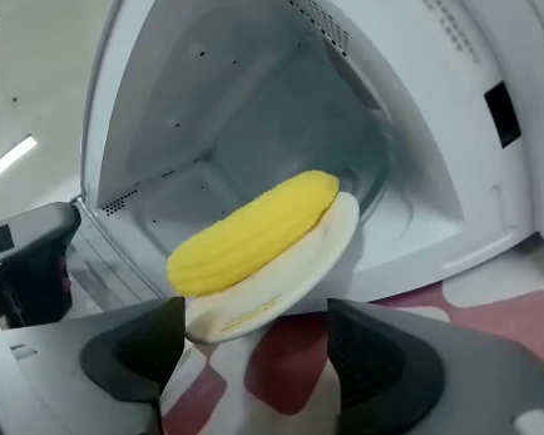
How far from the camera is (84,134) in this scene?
0.363ft

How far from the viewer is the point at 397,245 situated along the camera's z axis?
9.8 centimetres

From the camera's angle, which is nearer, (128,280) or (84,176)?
(84,176)

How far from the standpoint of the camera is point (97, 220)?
0.589 ft

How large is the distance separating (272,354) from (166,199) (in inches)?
10.20

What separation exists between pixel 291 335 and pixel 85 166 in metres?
0.256

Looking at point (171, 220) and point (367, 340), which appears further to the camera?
point (171, 220)

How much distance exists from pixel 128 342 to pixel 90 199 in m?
0.217

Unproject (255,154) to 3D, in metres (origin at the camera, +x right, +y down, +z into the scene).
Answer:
(-0.032, -0.122, 0.355)

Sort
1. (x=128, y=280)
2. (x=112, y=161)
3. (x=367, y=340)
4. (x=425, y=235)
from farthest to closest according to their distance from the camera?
(x=128, y=280), (x=112, y=161), (x=425, y=235), (x=367, y=340)

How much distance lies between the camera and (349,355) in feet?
0.225

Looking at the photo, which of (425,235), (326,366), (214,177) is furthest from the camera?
(214,177)

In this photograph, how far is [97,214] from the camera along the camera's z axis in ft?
0.587

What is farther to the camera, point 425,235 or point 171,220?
point 171,220

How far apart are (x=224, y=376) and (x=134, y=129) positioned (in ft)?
0.797

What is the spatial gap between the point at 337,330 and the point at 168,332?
7.2 cm

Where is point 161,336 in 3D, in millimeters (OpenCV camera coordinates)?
(-42, 47, 60)

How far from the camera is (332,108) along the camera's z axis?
25.9cm

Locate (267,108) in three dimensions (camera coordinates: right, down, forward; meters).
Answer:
(-0.005, -0.188, 0.297)

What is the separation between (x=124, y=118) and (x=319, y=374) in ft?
0.760

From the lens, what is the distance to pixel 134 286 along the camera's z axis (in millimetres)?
194

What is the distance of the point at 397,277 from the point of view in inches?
3.81

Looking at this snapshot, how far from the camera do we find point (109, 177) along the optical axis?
0.153 meters
